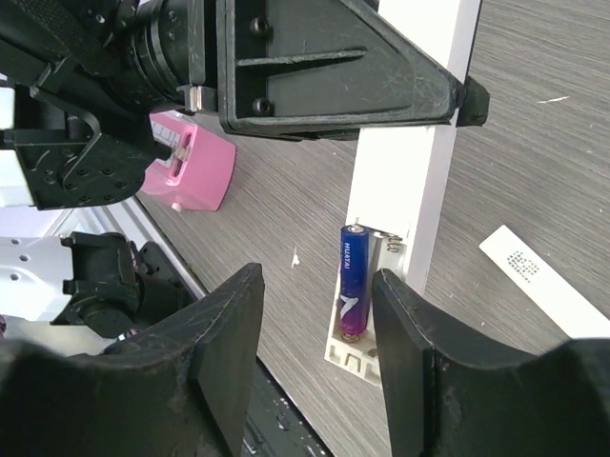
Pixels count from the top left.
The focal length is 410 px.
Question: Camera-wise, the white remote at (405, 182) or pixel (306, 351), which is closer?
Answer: the white remote at (405, 182)

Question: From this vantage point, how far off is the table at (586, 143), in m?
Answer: The table at (586, 143) sits about 0.338 meters away.

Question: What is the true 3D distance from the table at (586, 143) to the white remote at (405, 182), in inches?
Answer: Straight line: 11.5 inches.

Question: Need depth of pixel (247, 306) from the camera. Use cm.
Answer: About 11.9 centimeters.

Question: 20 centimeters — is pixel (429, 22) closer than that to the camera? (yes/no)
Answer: Yes.

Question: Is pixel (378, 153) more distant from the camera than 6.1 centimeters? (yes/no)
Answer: Yes.

